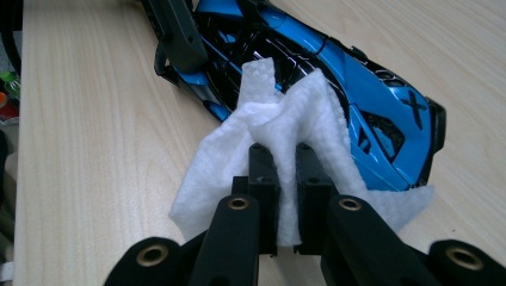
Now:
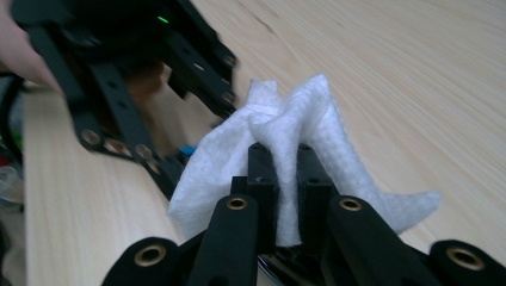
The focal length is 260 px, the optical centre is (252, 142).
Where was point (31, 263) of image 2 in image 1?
[24, 130]
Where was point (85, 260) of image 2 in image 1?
[76, 131]
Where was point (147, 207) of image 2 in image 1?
[141, 92]
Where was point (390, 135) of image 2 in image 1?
[401, 45]
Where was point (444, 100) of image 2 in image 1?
[465, 18]
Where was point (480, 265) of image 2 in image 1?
on the gripper
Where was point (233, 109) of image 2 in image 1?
moved
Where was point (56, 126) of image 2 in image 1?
[55, 23]
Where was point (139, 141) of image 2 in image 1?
moved
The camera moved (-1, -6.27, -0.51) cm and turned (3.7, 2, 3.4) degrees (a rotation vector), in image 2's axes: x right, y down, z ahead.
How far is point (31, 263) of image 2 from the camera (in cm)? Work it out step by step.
Match in image 1: (24, 130)
Lens distortion: small
Without the rotation = (24, 130) rotated by (-3.7, -2, -3.4) degrees = (7, 161)
Shift in y = 161 − 263 = -102 px
Pixels from centre = 161 − 142 = 19 px
Depth = (focal length × move down − pixels from centre × move ahead) ÷ shift = (260 × (-6.27) − 19 × (-0.51)) ÷ (-102) = (-1630.2 − (-9.69)) ÷ (-102) = -1620.51 ÷ (-102) = 15.9 cm
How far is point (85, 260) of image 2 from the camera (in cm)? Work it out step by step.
Match in image 1: (76, 131)
Lens distortion: small
Without the rotation = (76, 131) rotated by (-3.7, -2, -3.4) degrees = (62, 159)
Shift in y = 159 − 260 = -101 px
Pixels from centre = 159 − 142 = 17 px
Depth = (focal length × move down − pixels from centre × move ahead) ÷ shift = (260 × (-6.27) − 17 × (-0.51)) ÷ (-101) = (-1630.2 − (-8.67)) ÷ (-101) = -1621.53 ÷ (-101) = 16.1 cm
